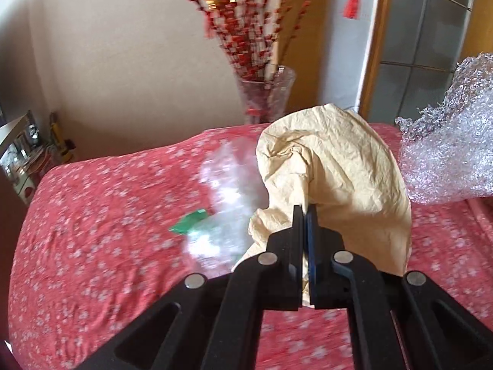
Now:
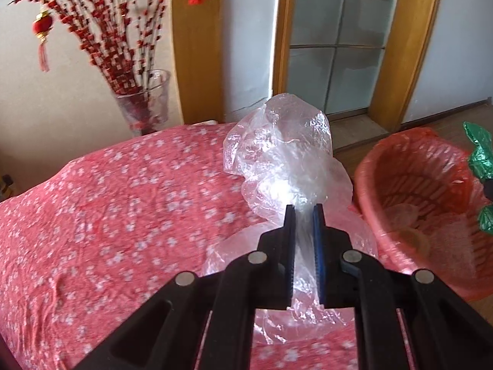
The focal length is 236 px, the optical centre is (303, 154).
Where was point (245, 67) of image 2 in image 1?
[339, 76]
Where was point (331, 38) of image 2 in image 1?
[408, 57]
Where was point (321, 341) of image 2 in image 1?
[453, 287]
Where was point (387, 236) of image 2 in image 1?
[487, 219]
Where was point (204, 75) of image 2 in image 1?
[303, 78]
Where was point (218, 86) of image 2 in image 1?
[314, 90]
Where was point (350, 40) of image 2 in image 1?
[424, 61]
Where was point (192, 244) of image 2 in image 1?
hidden
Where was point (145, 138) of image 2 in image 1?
hidden
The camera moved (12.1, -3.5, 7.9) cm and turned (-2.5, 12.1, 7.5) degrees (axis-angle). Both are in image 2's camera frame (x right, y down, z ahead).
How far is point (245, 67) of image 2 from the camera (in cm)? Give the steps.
Match in image 1: (339, 76)
Lens distortion: too large to triangulate
Depth by eye: about 79.1 cm
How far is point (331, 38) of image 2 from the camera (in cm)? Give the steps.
Match in image 1: (408, 57)
Lens distortion: too large to triangulate
Depth by eye: about 124.4 cm
